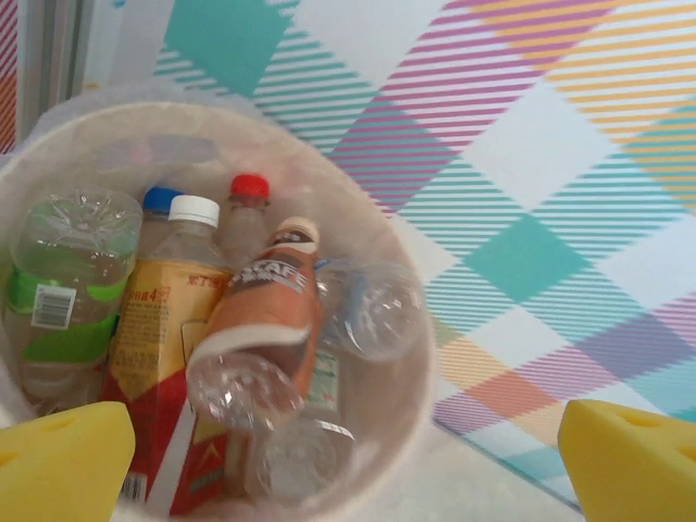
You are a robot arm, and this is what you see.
> How far in front of the end effector tip, along its axis, is the bottles @ (257,315) (cm)?
10.3 cm.
> Which way should I jog the tool to line it up with the bottles @ (257,315), left or right?
Left.
